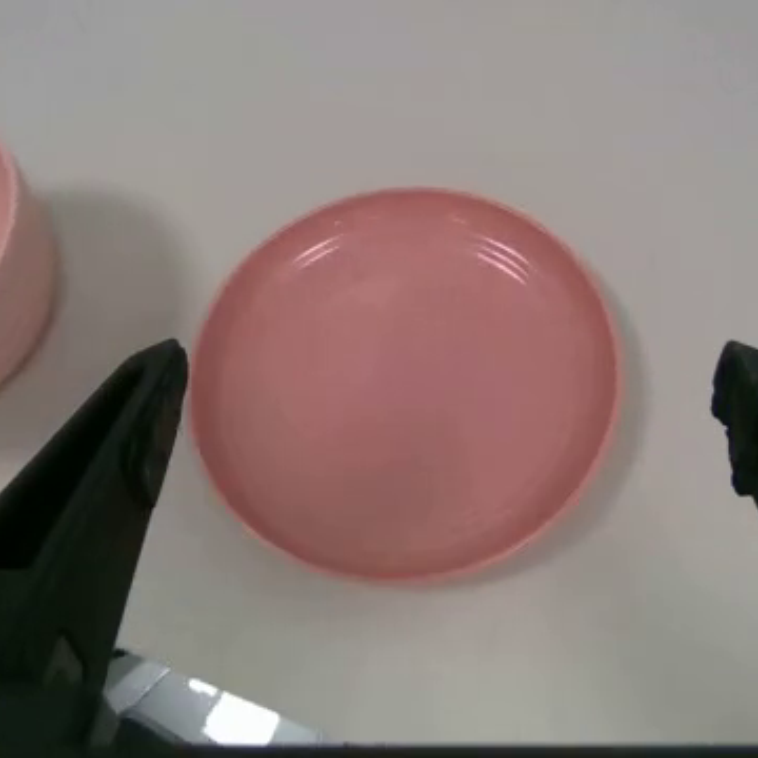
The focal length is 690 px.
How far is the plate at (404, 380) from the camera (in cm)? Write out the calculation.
Real size ~ 16.2 cm
Edges: (404, 188), (404, 580)
Apparent size = 580 - 188 = 392 px
Depth = focal length * real size / apparent size = 690 * 16.2 / 392 = 28.5 cm
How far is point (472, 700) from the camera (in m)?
0.231
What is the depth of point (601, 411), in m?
0.249
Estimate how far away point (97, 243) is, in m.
0.335
